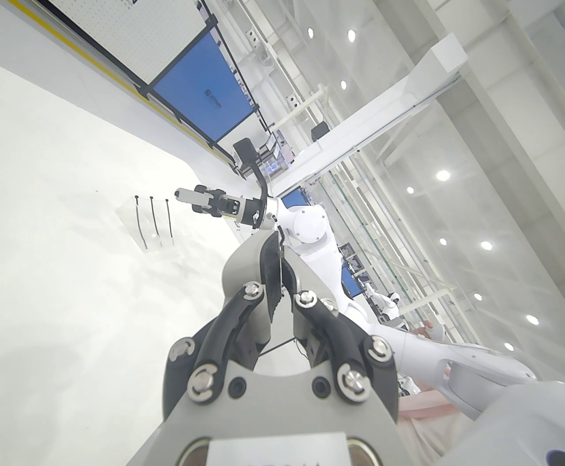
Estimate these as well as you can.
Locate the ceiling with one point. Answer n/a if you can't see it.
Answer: column 441, row 110
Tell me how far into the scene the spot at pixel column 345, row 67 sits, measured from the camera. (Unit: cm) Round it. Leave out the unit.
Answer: 341
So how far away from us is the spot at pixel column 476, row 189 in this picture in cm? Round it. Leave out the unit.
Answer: 289
